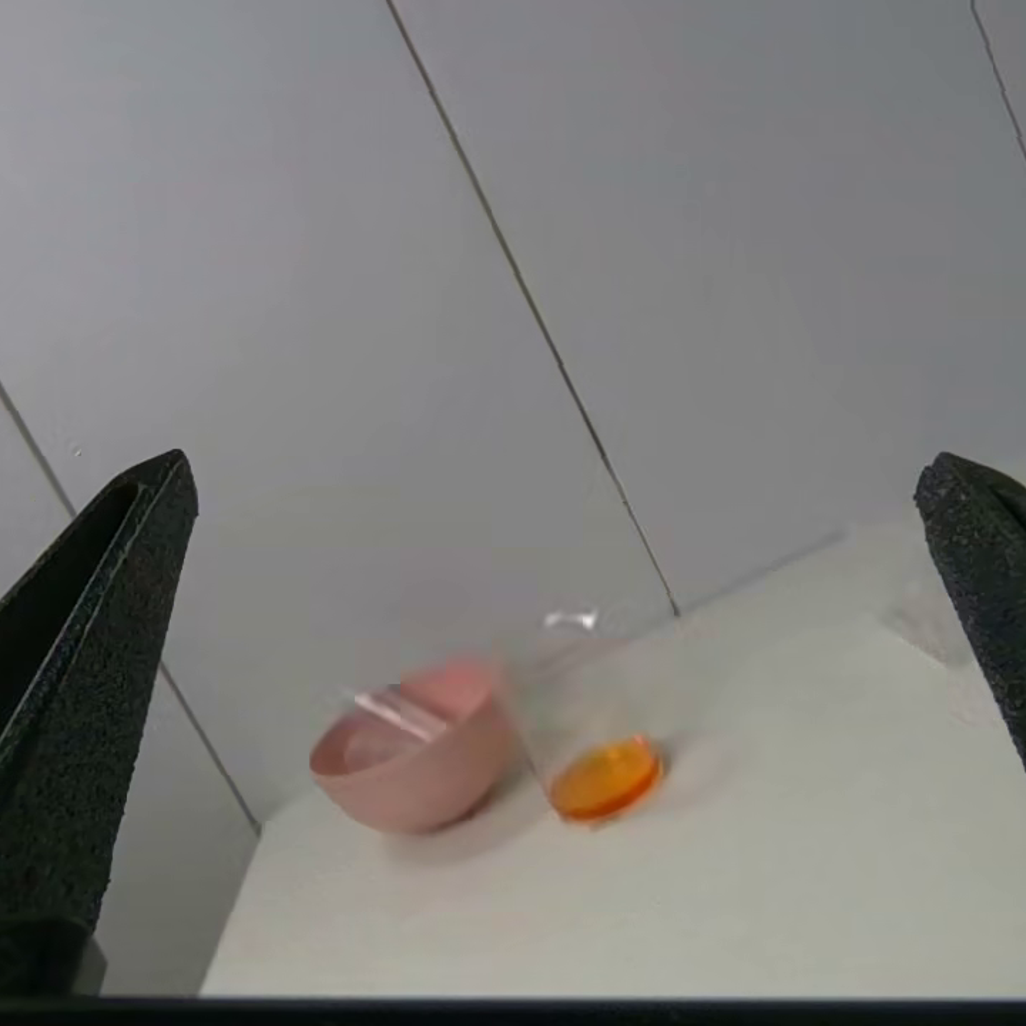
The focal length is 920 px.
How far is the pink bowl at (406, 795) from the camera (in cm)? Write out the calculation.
Real span ≈ 12.4 cm
Edge pixels: (338, 806), (503, 707)
Span in the image = √((503 - 338)² + (806 - 707)²) = 192 px
Depth = focal length · real span / span in the image = 920 · 12.4 / 192 = 59.4 cm
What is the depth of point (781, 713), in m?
0.54
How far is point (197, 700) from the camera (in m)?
0.77
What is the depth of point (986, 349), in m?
0.74
